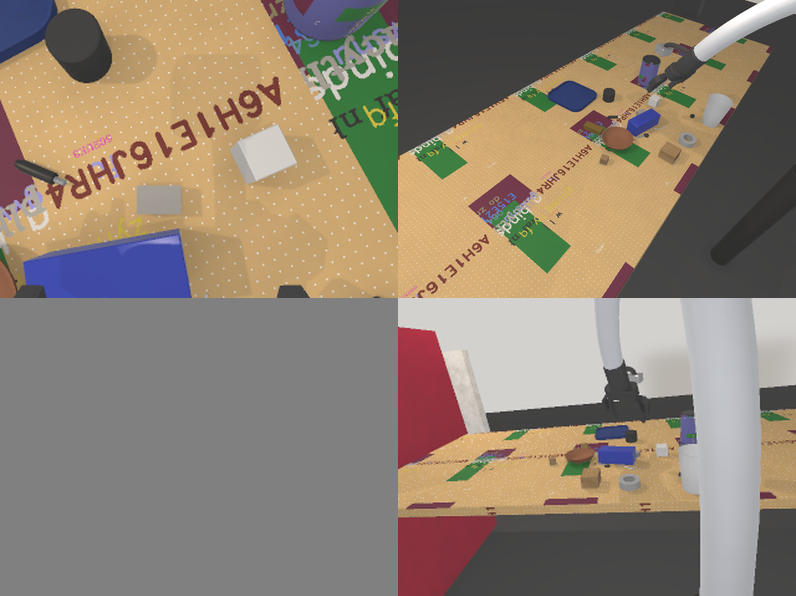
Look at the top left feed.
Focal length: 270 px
In the real scene, the block at [112, 275] and the plug at [38, 171] are separated by 4.4 in, point to point.
In the real scene, the spot at pixel [201, 14] and the cube at [263, 154] are separated by 5.8 in, point to point.
In the real scene, the cylinder at [78, 45] and the spot at pixel [177, 102] are separated by 3.7 in, point to point.
In the real scene, the spot at pixel [393, 272] and the spot at pixel [292, 169] are separated by 4.5 in, point to point.
In the real scene, the spot at pixel [171, 166] and the spot at pixel [45, 89] are separated by 5.5 in, point to point.
